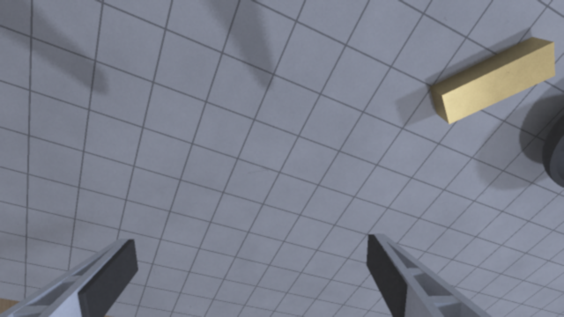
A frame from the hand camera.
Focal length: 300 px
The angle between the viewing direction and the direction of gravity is 32 degrees.
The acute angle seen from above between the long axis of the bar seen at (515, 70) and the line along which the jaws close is 28 degrees.
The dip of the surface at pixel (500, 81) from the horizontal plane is 0 degrees.
